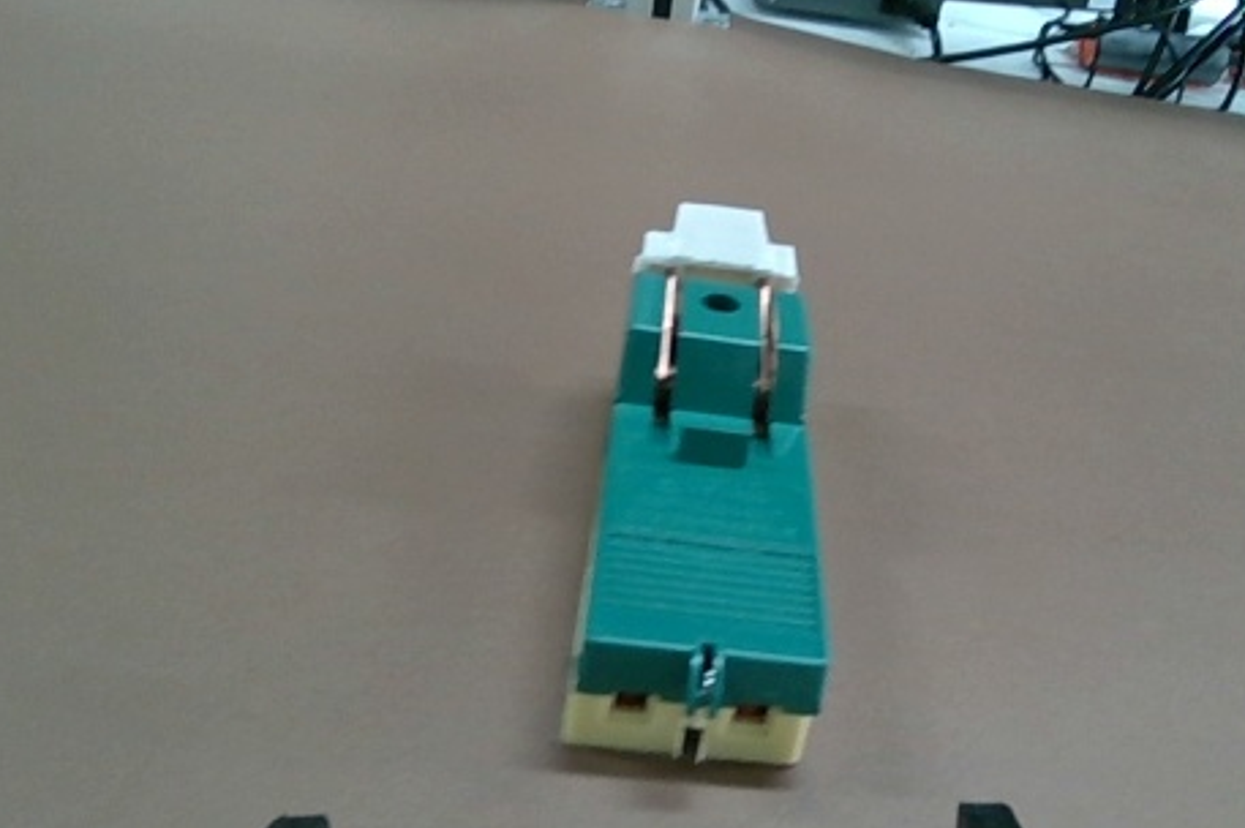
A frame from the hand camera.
Can I get the width of the load switch? Round it.
4 cm

